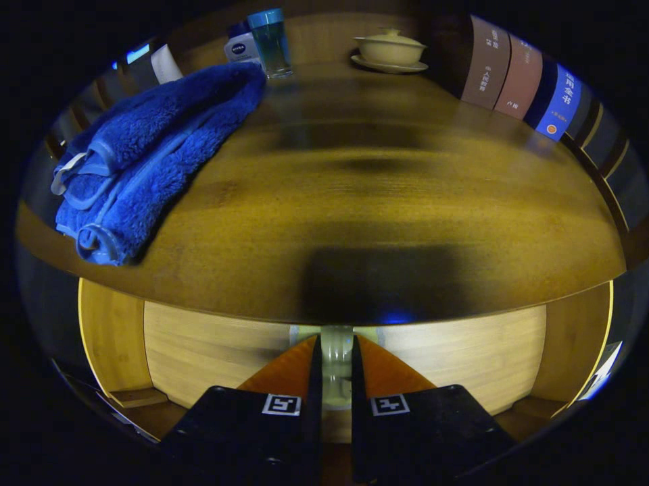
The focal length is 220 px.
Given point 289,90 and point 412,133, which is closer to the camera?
point 412,133

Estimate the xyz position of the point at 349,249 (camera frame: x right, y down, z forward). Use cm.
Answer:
(0.9, 0.3, 7.8)

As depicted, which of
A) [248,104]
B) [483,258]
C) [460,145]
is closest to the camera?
[483,258]

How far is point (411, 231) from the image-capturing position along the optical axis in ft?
0.26

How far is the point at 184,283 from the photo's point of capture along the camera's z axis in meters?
0.08

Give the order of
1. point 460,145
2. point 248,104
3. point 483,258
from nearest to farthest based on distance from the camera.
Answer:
point 483,258
point 460,145
point 248,104

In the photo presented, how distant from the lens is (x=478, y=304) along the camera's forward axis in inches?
2.49

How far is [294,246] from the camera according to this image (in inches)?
3.19

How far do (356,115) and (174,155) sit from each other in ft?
0.35

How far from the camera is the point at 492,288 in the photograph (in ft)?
0.21

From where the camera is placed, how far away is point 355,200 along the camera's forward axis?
0.09 meters

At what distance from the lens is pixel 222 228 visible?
0.09 metres

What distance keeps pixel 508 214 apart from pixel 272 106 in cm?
17.1

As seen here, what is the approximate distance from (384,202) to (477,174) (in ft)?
0.19

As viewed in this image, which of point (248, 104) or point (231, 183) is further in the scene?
point (248, 104)

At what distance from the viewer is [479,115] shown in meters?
0.11

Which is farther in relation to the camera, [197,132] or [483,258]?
[197,132]

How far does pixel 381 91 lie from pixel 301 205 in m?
0.14

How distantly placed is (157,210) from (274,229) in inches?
2.56

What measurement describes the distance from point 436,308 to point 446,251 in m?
0.03

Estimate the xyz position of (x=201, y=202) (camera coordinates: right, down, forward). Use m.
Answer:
(-0.061, -0.023, 0.097)

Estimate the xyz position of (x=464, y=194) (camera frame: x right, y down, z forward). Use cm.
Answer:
(6.2, -2.6, 8.2)

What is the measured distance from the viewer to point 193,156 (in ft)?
0.32
